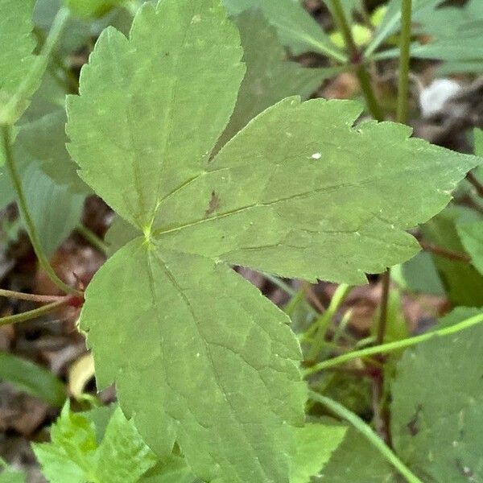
1. Where along the depth axis is the plant stem seen at (380, 376), counting from the camera?
[A] 0.531 m [B] 0.312 m
[B]
2. What's the depth to the green stem seen at (326, 320)?
[A] 0.301 m [B] 0.178 m
[A]
3. Not the pixel distance, the real one: how far is the geranium nodosum leaf seen at (313, 194) from the blurred green leaf seen at (268, 72)?
[A] 0.068 m [B] 0.043 m
[A]
